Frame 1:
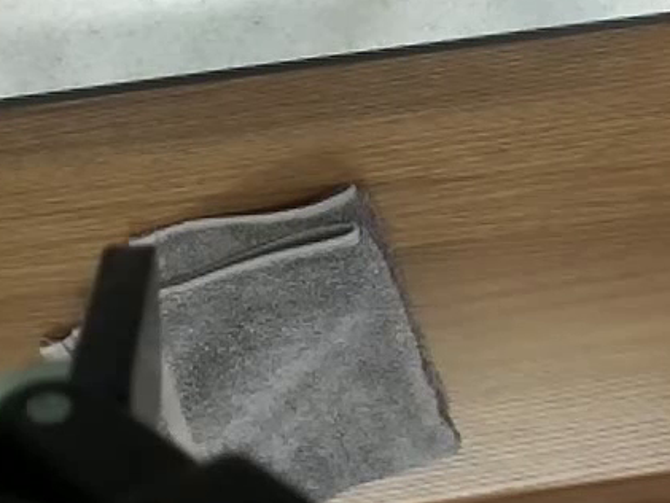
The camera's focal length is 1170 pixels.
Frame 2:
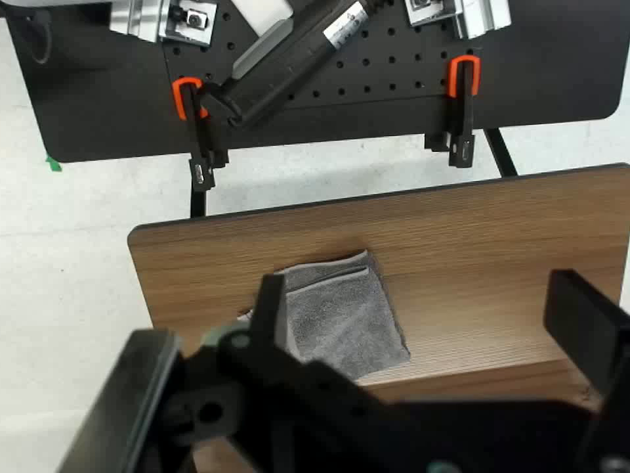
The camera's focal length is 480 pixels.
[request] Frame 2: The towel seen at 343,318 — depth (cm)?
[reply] 63.5 centimeters
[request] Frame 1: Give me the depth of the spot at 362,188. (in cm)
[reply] 60.7 centimeters
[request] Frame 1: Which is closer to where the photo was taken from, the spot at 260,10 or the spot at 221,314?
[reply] The spot at 221,314
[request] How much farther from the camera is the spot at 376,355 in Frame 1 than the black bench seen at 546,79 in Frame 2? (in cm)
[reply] 13.0 centimeters
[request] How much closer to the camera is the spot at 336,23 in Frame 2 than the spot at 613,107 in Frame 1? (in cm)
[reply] 14.3 centimeters
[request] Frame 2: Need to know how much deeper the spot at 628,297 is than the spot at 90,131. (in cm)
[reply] 99.3 centimeters
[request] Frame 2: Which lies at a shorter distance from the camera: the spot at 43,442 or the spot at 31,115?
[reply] The spot at 31,115
